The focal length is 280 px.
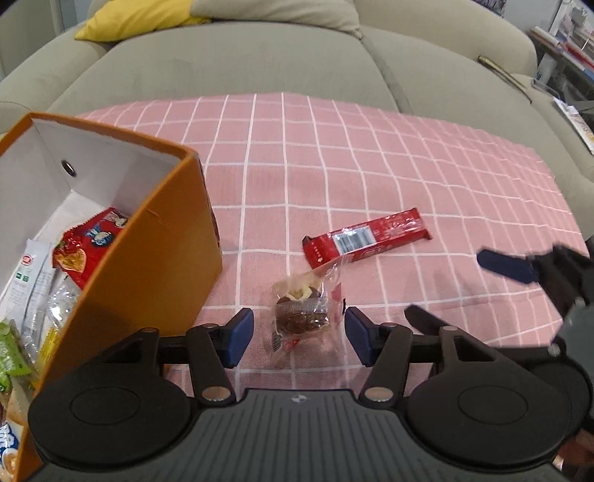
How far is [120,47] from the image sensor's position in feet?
1.494

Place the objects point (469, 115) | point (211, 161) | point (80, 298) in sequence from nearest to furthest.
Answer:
1. point (80, 298)
2. point (211, 161)
3. point (469, 115)

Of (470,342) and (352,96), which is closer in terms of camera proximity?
(470,342)

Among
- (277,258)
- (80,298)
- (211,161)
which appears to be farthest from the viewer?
(211,161)

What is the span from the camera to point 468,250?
0.811ft

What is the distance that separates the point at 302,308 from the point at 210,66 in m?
0.435

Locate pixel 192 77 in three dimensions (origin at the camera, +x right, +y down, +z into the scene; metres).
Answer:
(-0.169, -0.275, 0.362)

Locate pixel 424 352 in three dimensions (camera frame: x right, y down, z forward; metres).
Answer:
(0.045, 0.037, 0.087)

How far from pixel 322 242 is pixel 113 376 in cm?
17.9

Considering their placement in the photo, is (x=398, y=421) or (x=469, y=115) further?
(x=469, y=115)

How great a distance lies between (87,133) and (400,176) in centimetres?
29.6

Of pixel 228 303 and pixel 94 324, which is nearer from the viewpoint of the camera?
pixel 94 324

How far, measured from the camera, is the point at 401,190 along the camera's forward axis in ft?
0.899

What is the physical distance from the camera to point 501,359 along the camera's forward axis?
65 millimetres

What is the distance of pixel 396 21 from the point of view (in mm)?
677

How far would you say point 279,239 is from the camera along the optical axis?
0.227m

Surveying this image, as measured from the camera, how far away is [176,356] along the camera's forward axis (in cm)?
8.7

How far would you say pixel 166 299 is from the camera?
0.132 m

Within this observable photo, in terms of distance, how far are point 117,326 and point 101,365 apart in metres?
0.038

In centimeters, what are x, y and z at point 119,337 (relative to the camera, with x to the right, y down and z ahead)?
(-7.8, 3.9, 9.8)

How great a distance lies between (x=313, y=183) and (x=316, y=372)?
0.171m

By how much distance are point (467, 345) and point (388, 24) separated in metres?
1.044

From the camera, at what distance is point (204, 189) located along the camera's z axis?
134 millimetres
